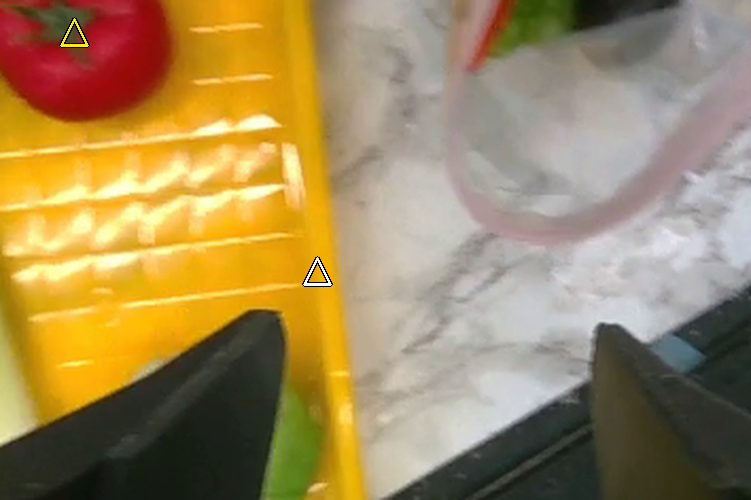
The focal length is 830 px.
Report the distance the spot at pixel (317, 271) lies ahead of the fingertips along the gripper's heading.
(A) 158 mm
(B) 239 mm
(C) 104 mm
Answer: (A) 158 mm
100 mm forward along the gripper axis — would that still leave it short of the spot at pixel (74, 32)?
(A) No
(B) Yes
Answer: (B) Yes
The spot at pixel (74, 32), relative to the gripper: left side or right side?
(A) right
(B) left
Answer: (B) left
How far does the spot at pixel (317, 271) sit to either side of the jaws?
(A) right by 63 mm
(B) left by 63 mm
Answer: (B) left by 63 mm
